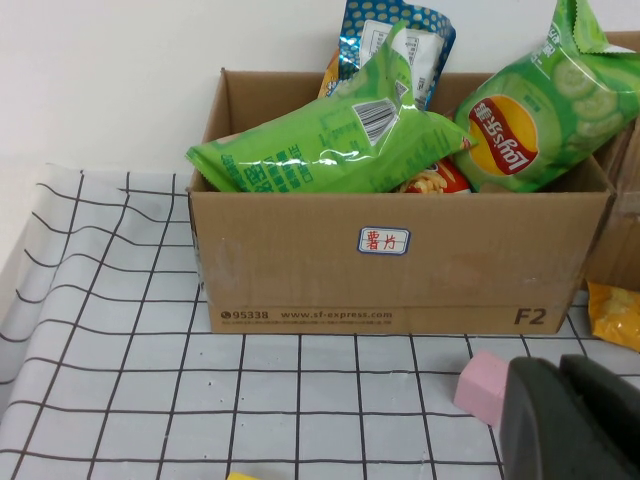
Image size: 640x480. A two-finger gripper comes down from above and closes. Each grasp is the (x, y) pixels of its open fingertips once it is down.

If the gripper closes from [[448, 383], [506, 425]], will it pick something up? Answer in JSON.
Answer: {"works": true}

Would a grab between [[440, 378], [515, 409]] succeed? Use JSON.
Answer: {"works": true}

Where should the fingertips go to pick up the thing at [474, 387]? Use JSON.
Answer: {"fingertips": [[445, 380], [509, 402]]}

